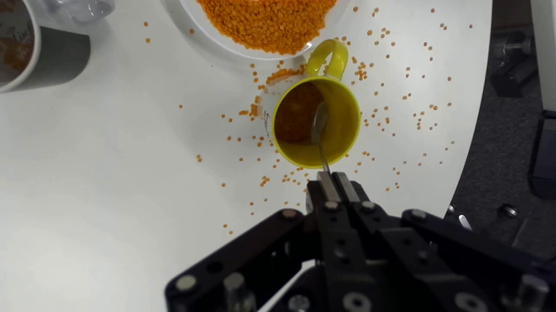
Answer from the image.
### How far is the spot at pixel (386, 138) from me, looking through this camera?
0.387m

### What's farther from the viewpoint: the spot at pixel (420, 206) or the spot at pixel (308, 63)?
the spot at pixel (420, 206)

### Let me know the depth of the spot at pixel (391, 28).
0.345m

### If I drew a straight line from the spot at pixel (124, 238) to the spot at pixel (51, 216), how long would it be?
0.078m

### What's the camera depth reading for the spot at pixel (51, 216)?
0.326m

